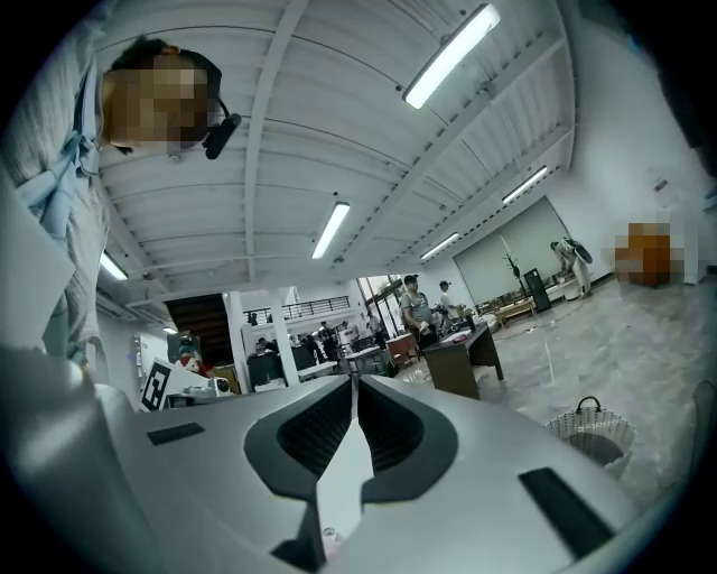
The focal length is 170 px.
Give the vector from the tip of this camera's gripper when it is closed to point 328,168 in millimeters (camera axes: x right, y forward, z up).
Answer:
(-285, 1590, 1486)

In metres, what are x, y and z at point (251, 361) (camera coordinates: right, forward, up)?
(-2.007, 2.866, -1.377)

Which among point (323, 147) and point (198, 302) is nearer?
point (323, 147)

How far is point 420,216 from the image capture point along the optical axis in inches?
124.93

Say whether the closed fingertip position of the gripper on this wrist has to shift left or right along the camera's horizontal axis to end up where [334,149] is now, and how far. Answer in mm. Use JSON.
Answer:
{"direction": "left", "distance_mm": 201}

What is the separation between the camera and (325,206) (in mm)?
2257

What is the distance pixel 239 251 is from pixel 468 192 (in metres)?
4.445

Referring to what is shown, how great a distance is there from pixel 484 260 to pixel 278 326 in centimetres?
561.4

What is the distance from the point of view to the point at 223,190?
1.431 m

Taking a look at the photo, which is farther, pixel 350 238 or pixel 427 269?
pixel 427 269

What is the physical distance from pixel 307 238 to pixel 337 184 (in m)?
1.138

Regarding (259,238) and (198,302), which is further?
(198,302)

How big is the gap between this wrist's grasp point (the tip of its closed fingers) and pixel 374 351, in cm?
373.8

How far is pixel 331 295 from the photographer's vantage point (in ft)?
15.020

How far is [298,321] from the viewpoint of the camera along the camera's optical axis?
13.870 feet

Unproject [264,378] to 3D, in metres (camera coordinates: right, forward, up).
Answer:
(-1.683, 2.765, -1.649)

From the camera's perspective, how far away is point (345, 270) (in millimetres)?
4234

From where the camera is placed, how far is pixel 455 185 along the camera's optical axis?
246.4 centimetres

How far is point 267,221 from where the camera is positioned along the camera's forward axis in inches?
83.89

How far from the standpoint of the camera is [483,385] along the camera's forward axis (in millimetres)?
1660

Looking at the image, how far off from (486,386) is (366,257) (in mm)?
3560

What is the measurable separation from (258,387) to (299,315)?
2244mm

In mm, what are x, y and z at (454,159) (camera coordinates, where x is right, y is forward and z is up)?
(1504, 1913, 1973)

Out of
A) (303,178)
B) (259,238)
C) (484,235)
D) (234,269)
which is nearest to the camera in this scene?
(303,178)

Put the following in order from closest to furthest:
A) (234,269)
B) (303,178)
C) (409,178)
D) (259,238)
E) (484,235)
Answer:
1. (303,178)
2. (409,178)
3. (259,238)
4. (234,269)
5. (484,235)

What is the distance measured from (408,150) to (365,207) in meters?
1.062

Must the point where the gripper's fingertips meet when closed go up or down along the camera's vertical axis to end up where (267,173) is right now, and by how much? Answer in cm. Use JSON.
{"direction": "up", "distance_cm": 133.7}
